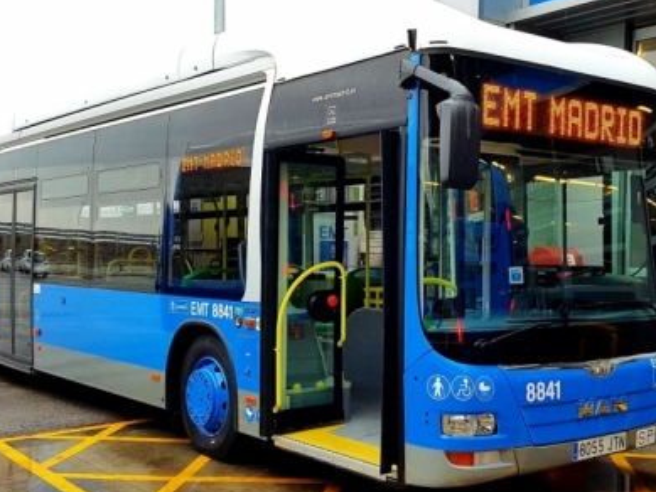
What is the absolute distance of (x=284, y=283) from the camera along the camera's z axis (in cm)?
648

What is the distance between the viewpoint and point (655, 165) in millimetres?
5955

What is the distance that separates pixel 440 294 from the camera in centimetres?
509

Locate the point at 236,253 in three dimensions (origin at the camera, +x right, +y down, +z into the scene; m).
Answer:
(-0.68, 0.06, 6.85)

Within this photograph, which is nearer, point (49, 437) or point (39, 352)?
point (49, 437)

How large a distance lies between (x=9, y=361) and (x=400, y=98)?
291 inches

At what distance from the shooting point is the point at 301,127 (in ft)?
20.5

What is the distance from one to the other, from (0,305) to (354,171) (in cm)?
630

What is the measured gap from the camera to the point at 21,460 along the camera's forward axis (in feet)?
24.2

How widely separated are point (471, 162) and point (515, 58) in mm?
1063

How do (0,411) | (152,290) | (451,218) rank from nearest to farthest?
1. (451,218)
2. (152,290)
3. (0,411)

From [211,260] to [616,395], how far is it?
10.7 feet

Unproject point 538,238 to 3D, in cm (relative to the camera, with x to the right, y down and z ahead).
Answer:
(126, -5, 536)

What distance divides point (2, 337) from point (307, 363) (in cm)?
599

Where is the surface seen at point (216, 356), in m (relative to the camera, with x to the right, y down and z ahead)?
(-0.86, 0.85, 7.08)

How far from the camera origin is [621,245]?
572cm

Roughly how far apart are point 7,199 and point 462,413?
7818 mm

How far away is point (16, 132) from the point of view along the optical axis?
11.1 metres

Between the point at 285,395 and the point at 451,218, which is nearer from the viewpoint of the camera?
the point at 451,218

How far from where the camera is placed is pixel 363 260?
687 cm

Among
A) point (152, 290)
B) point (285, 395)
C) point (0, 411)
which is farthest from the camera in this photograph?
point (0, 411)

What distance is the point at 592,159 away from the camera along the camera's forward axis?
18.6ft

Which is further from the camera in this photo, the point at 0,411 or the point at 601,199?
the point at 0,411
